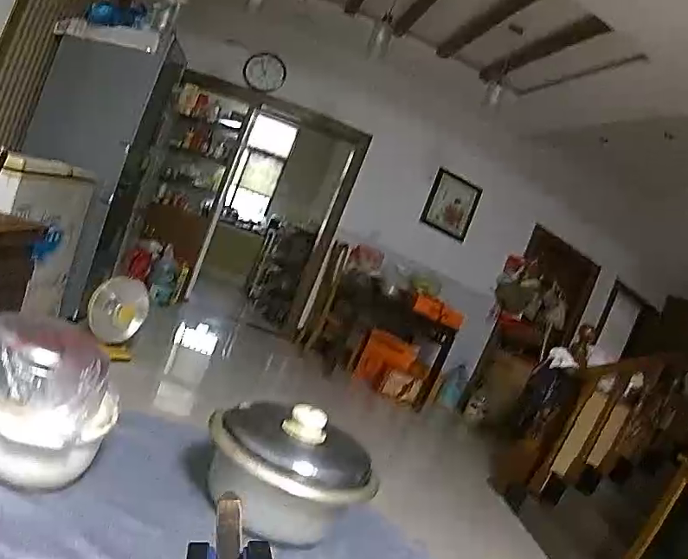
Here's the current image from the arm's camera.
I want to know how far the point at x=55, y=409 is from the point at x=427, y=101. Give it in feet. A rough figure will do.
Answer:
16
Does the point at x=125, y=125 appear closer to the camera than the point at x=349, y=157 in this picture?
Answer:
yes
Compare the depth of the point at x=432, y=146 and the point at x=55, y=409. Which is farther?
Answer:
point at x=432, y=146
